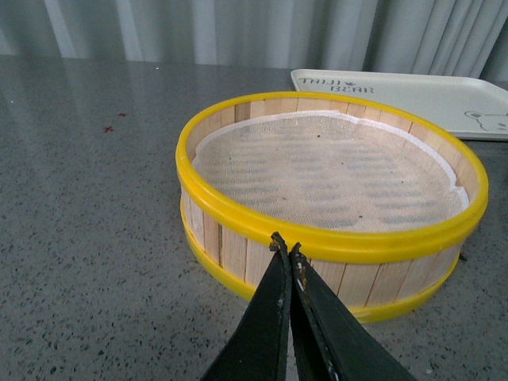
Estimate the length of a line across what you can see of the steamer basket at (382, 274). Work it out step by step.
Physical span ≈ 16.9 cm
Opposite edges: (178, 173), (469, 232)
Span in the image = sqrt((469 - 178)^2 + (232 - 173)^2) = 297 px
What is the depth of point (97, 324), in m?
0.18
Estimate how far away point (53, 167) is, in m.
0.31
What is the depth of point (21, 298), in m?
0.19
